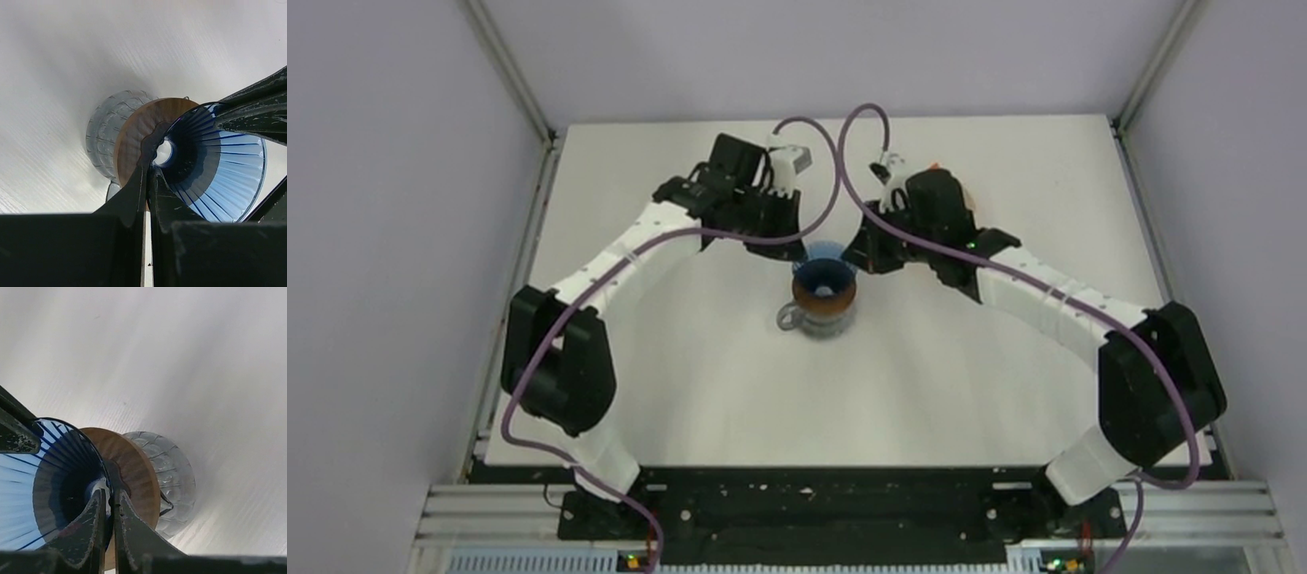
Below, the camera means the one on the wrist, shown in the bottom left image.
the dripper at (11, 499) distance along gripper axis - 0.02 meters
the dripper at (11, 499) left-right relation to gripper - left
